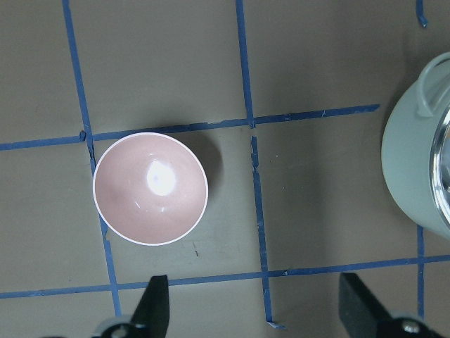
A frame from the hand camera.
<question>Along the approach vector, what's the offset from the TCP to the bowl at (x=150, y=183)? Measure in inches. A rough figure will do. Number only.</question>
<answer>13</answer>
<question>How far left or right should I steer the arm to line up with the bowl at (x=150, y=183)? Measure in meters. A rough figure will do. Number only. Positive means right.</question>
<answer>-0.13</answer>
